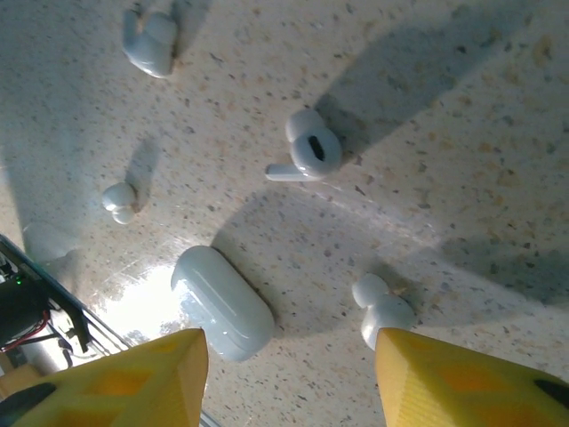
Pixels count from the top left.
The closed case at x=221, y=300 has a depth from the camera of 0.159 metres.
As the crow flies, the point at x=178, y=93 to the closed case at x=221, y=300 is 0.092 metres.
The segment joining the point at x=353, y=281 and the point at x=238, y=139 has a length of 0.071 metres.
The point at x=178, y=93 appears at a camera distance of 0.148 metres.
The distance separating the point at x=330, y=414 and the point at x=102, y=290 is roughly 0.224 metres.
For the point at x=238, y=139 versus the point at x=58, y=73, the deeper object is the point at x=58, y=73.
